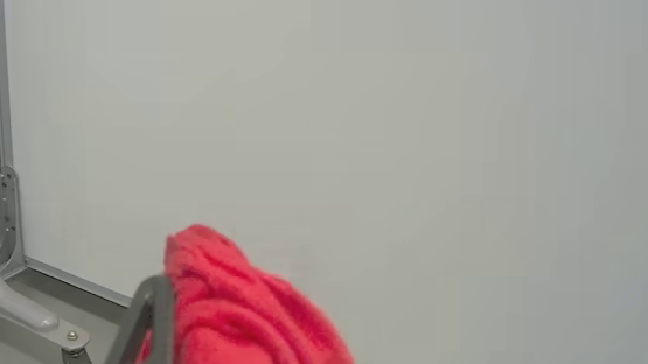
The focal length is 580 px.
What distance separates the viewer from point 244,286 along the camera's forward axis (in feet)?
0.320

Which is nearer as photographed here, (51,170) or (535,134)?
(535,134)

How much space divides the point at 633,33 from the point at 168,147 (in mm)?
483

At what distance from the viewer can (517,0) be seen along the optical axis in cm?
59.2

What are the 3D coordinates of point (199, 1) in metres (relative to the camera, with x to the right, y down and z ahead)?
(-0.142, -0.207, 0.669)

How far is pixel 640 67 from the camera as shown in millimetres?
583

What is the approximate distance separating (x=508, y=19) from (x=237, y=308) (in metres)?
0.560

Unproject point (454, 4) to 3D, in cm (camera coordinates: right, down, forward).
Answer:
(11.5, -16.3, 60.6)

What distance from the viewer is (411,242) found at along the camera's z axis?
0.683 meters

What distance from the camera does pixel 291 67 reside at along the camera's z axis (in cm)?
66.3

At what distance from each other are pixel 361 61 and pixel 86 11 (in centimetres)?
35.4

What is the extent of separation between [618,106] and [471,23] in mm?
145

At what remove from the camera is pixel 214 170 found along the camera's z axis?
28.64 inches

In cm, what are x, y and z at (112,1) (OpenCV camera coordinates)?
(-25.8, -22.8, 69.9)

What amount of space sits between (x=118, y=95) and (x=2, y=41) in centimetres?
20.6

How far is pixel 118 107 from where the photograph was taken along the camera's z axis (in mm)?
740

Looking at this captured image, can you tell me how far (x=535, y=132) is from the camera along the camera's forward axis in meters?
0.620

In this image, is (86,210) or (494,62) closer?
(494,62)

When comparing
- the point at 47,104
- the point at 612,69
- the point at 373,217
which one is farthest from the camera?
the point at 47,104

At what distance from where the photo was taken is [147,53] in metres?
0.705

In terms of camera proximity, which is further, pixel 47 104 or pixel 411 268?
pixel 47 104

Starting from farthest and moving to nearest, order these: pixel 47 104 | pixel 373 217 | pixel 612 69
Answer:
pixel 47 104
pixel 373 217
pixel 612 69

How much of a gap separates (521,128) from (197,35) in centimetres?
35.5
